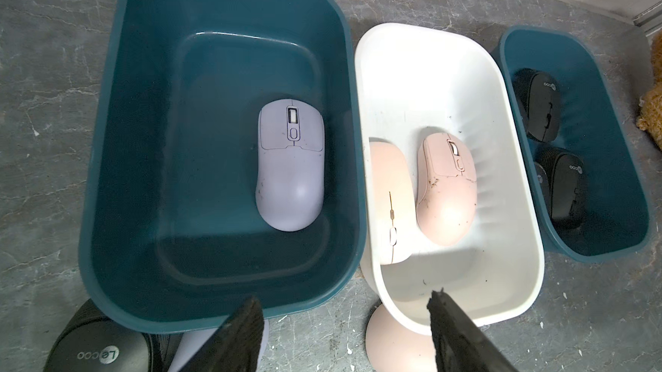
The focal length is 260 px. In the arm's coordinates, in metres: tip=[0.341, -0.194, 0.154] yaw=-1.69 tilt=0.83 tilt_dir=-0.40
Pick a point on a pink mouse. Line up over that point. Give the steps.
Pink mouse: at (447, 174)
Where the gripper would land: (313, 290)
Offset right in the picture ≈ 0.132 m
Offset up in the picture ≈ 0.091 m
Picture right, in the arm's axes = (cos(yaw), sin(yaw)) = (cos(-1.69), sin(-1.69)) = (-0.119, -0.993)
Picture up, in the arm's axes = (-sin(yaw), cos(yaw)) = (0.993, -0.119)
Move = offset right × picture right + offset up × picture up = 0.132 × (-0.119, -0.993) + 0.091 × (0.993, -0.119) = (0.075, -0.142) m
Target = tip + move = (0.341, -0.194) + (0.075, -0.142) = (0.416, -0.336) m
Length of the move = √(0.075² + (-0.142)²) = 0.161 m
Lined up to begin with (within 0.02 m)? 0.161 ≥ 0.02, so no
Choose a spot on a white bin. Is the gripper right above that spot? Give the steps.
White bin: at (430, 78)
Where the gripper would land: (313, 290)
Offset right in the picture ≈ 0.135 m
Offset up in the picture ≈ 0.204 m
Picture right, in the arm's axes = (cos(yaw), sin(yaw)) = (cos(-1.69), sin(-1.69)) = (-0.119, -0.993)
Picture up, in the arm's axes = (-sin(yaw), cos(yaw)) = (0.993, -0.119)
Move = offset right × picture right + offset up × picture up = 0.135 × (-0.119, -0.993) + 0.204 × (0.993, -0.119) = (0.187, -0.158) m
Target = tip + move = (0.341, -0.194) + (0.187, -0.158) = (0.528, -0.352) m
Length of the move = √(0.187² + (-0.158)²) = 0.245 m
Lined up (within 0.02 m)? 0.245 ≥ 0.02, so no
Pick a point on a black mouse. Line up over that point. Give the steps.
Black mouse: at (536, 87)
Where the gripper would land: (313, 290)
Offset right in the picture ≈ 0.285 m
Offset up in the picture ≈ 0.212 m
Picture right, in the arm's axes = (cos(yaw), sin(yaw)) = (cos(-1.69), sin(-1.69)) = (-0.119, -0.993)
Picture up, in the arm's axes = (-sin(yaw), cos(yaw)) = (0.993, -0.119)
Move = offset right × picture right + offset up × picture up = 0.285 × (-0.119, -0.993) + 0.212 × (0.993, -0.119) = (0.177, -0.308) m
Target = tip + move = (0.341, -0.194) + (0.177, -0.308) = (0.518, -0.502) m
Length of the move = √(0.177² + (-0.308)²) = 0.355 m
Lined up to begin with (within 0.02 m)? 0.355 ≥ 0.02, so no
